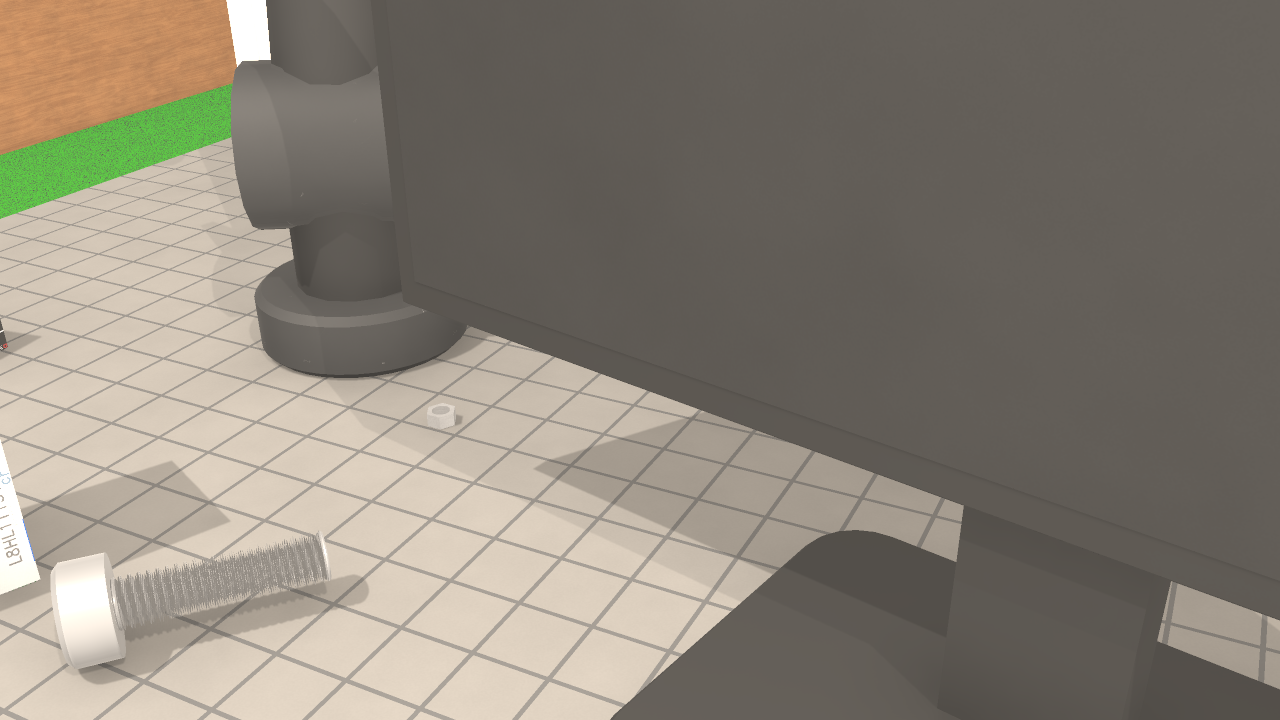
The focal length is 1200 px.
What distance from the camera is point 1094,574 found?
13.17 inches

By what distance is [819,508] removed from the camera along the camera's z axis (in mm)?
511

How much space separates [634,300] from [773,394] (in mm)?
58

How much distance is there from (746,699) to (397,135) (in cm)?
23.6

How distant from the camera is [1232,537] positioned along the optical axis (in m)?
0.295

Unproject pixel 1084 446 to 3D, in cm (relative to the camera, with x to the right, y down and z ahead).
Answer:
(11.6, 2.3, 31.1)

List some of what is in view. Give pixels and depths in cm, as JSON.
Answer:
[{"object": "bolt", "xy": [119, 604], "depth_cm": 42.2}]

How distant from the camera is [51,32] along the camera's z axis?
3.860 metres

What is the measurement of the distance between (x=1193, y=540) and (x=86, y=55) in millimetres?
4326

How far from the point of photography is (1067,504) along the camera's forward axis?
1.052 feet

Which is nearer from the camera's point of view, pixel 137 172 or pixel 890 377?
pixel 890 377

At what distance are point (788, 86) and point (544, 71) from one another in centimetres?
9.2

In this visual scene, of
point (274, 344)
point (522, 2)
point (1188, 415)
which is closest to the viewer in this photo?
point (1188, 415)

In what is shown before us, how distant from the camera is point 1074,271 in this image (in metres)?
0.296

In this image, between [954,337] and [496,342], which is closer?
[954,337]

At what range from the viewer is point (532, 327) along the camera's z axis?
43.3 centimetres

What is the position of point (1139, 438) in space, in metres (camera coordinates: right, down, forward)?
(0.126, 0.020, 0.301)

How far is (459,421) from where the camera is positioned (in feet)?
1.910
